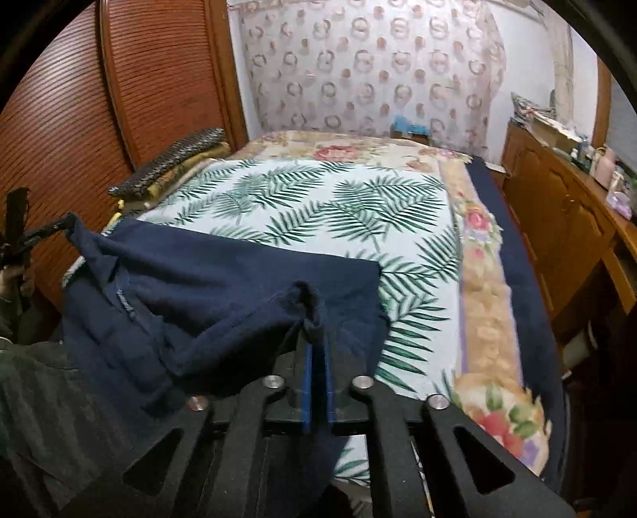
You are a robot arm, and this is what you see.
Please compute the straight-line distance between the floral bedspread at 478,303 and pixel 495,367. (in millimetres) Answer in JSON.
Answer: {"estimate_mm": 155}
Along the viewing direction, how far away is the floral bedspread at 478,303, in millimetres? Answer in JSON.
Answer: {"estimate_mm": 467}
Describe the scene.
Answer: A black gripper holds a dark navy piece of fabric over a bed in a bedroom. The bed has layered covers, including a white one with green leaves and a floral one. There is a patterned curtain behind it, a wooden cabinet with items on the right, and reddish-brown wood panels on the left.
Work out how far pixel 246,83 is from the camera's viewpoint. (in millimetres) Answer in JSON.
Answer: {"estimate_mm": 1783}
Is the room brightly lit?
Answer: The back of the room is bright near the curtain, while the lower corners are quite dark.
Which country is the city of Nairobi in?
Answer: Nairobi is in Kenya.
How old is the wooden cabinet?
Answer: I can't tell its age from the photo.
